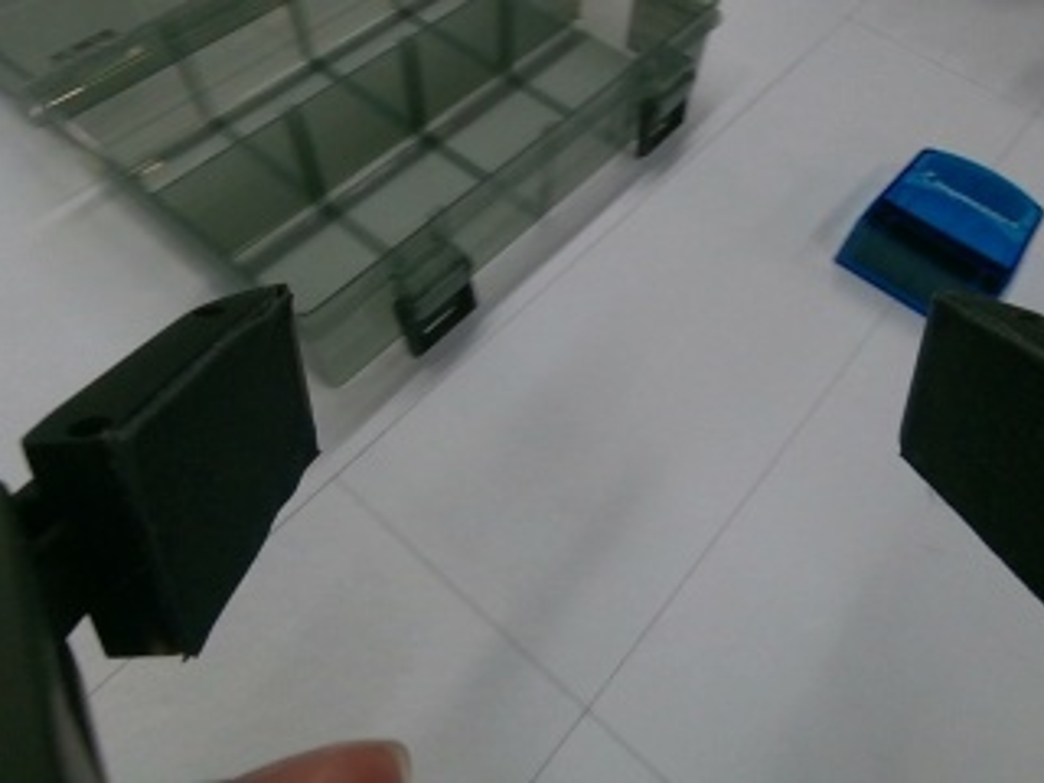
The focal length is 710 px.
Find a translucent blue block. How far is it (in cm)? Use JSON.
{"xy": [937, 239], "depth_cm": 23.4}
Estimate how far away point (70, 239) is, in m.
0.236
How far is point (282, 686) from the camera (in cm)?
17.3
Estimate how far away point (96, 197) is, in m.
0.246
